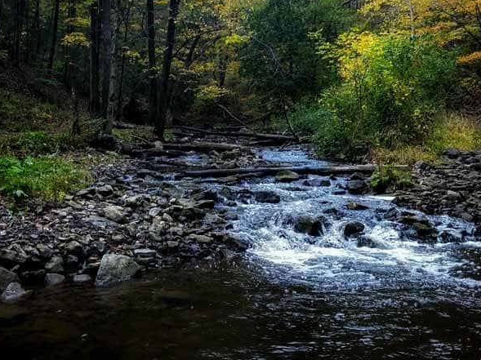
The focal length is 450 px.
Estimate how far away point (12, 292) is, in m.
5.035
